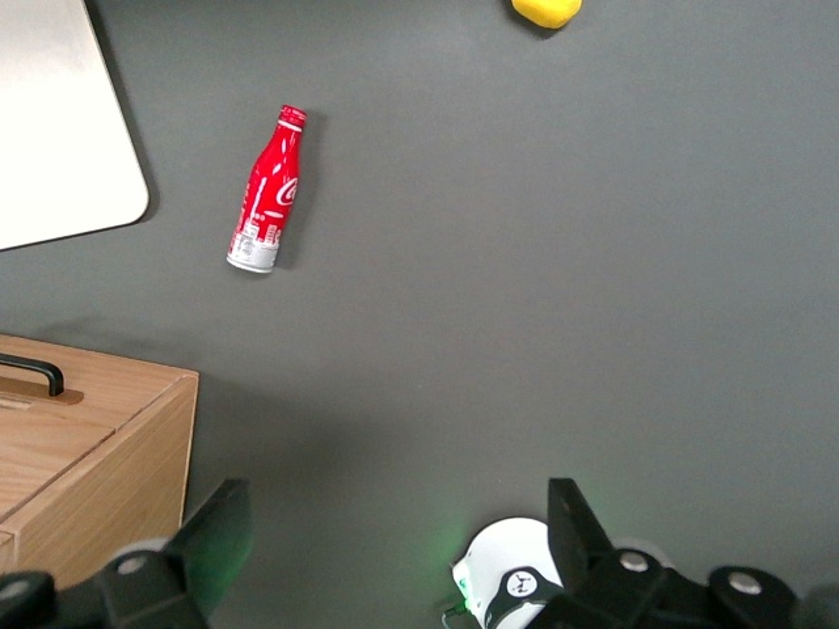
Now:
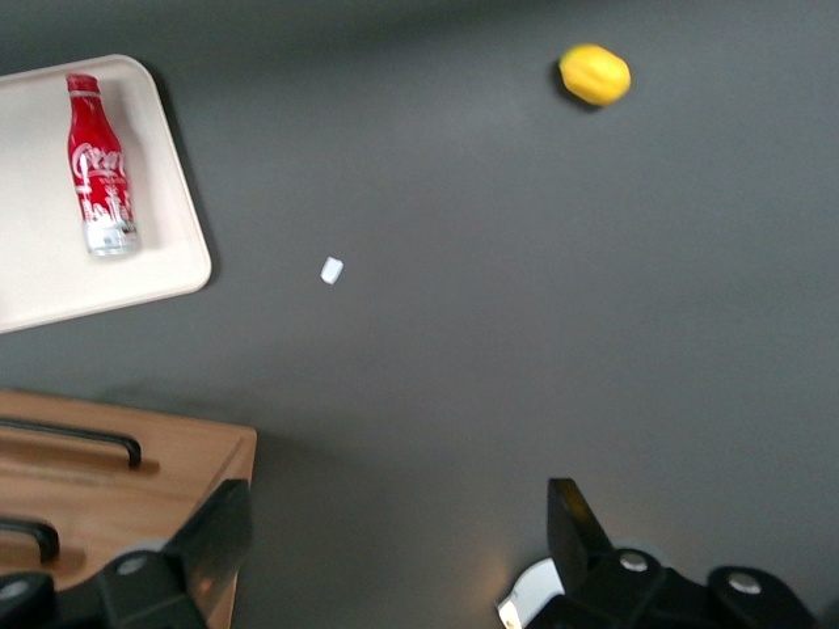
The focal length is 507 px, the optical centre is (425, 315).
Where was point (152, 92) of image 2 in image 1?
[81, 13]
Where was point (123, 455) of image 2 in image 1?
[44, 382]
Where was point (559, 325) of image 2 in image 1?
[512, 267]
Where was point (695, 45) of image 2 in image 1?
out of view
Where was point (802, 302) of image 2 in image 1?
[774, 247]
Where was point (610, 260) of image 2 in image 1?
[566, 198]
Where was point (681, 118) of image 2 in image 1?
[641, 45]
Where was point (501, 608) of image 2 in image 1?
[455, 568]
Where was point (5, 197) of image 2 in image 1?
out of view
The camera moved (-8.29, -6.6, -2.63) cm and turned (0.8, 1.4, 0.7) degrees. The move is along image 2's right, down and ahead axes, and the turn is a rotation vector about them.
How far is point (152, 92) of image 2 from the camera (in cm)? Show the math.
Match in image 1: (81, 13)
Lens distortion: small
With the camera's turn undone = (81, 13) rotated by (-0.8, -1.4, -0.7) degrees = (62, 22)
Shift in x = 62 - 152 = -90 px
Pixels from centre = 62 - 425 = -363 px
Depth = (focal length × move right - pixels from centre × move ahead) / shift = (507 × (-8.29) - (-363) × (-2.63)) / (-90) = (-4203.03 - 954.69) / (-90) = -5157.72 / (-90) = 57.3 cm
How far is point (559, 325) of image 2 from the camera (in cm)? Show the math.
Match in image 1: (512, 267)
Lens distortion: small
With the camera's turn undone = (512, 267) rotated by (-0.8, -1.4, -0.7) degrees = (499, 273)
Shift in x = 499 - 559 = -60 px
Pixels from centre = 499 - 425 = 74 px
Depth = (focal length × move right - pixels from centre × move ahead) / shift = (507 × (-8.29) - 74 × (-2.63)) / (-60) = (-4203.03 - (-194.62)) / (-60) = -4008.41 / (-60) = 66.8 cm
